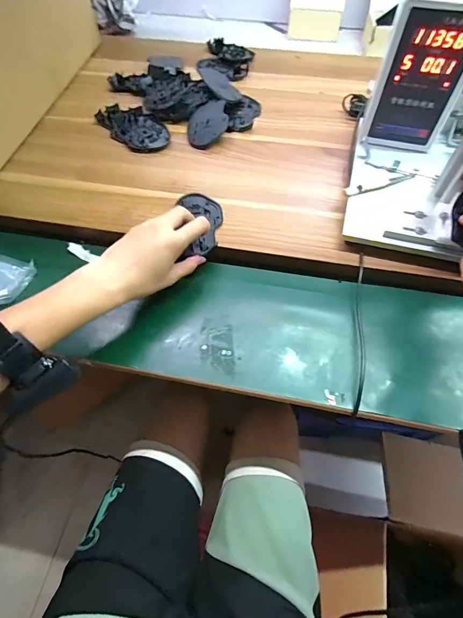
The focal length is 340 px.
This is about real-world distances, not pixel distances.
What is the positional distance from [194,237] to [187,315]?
10.6 cm

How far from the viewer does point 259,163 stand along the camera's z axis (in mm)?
581

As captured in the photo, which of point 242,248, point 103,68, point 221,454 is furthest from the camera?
point 103,68

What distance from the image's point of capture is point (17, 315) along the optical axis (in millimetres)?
321

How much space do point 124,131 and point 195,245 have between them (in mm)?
295

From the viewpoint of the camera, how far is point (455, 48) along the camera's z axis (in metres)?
0.415

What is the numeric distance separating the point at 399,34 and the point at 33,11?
62.7cm

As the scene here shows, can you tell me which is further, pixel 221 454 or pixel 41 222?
pixel 221 454

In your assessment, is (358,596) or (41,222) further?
(358,596)

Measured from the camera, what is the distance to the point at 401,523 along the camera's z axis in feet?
1.984

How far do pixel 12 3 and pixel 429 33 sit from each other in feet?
2.165

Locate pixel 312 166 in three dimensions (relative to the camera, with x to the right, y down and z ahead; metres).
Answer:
(0.137, -0.241, 0.572)

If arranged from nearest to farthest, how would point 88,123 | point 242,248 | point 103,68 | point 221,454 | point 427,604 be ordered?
point 242,248 → point 221,454 → point 88,123 → point 103,68 → point 427,604

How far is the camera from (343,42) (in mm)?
849

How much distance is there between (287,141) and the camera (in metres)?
0.603

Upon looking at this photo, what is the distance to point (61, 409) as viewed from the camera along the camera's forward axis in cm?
98.0

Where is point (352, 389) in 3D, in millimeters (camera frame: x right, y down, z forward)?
(140, 93, 390)

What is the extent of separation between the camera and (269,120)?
0.620m

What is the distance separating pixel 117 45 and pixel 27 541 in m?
1.302

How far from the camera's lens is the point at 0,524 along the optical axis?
3.052ft

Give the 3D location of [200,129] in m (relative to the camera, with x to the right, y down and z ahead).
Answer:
(-0.054, -0.313, 0.588)

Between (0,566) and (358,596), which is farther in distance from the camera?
(0,566)

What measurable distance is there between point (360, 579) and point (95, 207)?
75.4 cm
